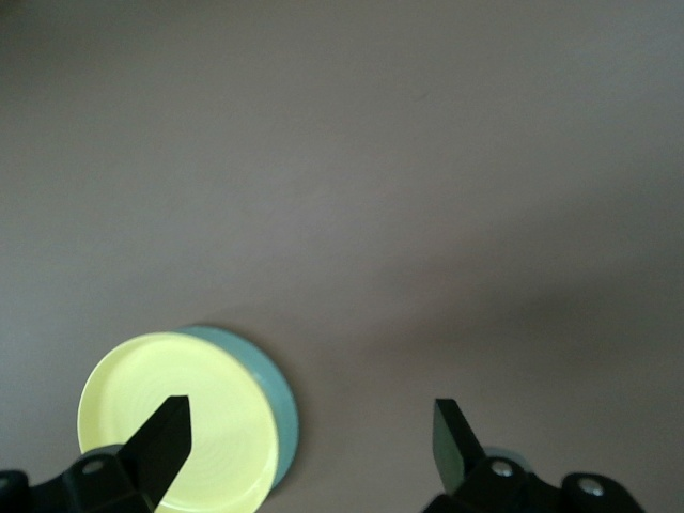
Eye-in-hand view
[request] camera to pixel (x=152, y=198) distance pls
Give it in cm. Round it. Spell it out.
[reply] thirty-eight centimetres
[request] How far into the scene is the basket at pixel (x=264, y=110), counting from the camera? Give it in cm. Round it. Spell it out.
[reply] not in the image
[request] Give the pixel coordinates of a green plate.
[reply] (x=283, y=402)
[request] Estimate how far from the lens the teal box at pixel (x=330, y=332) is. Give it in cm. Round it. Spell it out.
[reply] teal box not found
